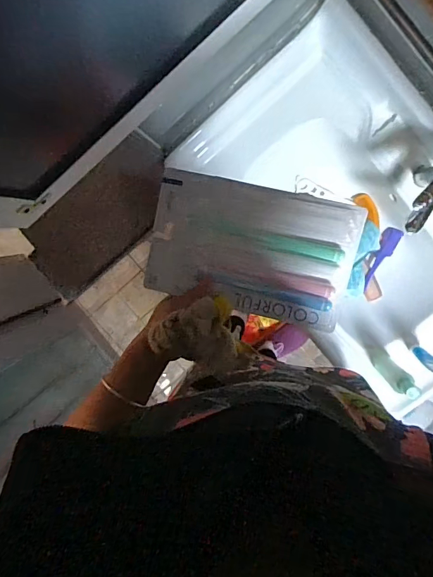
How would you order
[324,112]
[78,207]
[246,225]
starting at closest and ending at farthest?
[246,225] → [324,112] → [78,207]

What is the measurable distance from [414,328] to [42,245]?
1296mm

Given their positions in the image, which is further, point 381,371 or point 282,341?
point 282,341

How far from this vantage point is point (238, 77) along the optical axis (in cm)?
85.8

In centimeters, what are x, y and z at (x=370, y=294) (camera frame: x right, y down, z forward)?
(37.5, 1.5, 102.2)

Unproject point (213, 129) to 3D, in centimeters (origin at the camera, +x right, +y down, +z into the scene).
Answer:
(-0.6, -34.1, 89.8)

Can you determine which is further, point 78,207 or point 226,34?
point 78,207

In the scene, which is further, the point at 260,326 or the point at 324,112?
the point at 260,326

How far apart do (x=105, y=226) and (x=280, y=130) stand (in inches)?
36.22

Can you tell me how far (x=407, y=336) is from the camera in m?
0.963

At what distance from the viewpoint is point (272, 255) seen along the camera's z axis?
49.6 cm

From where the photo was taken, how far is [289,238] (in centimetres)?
48.9

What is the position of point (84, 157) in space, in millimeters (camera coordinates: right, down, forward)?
(-151, -150, 479)

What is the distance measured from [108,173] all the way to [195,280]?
1.218 meters

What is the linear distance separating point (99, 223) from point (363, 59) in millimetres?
1110

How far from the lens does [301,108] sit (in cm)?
90.9

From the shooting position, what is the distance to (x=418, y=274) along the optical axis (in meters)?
0.975

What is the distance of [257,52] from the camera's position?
0.835m

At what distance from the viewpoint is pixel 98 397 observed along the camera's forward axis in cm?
48.1

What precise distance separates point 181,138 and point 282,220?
49.1 cm

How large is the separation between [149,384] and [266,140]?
0.659 m

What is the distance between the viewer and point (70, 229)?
1.595 metres

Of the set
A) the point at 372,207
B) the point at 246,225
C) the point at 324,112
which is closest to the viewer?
the point at 246,225
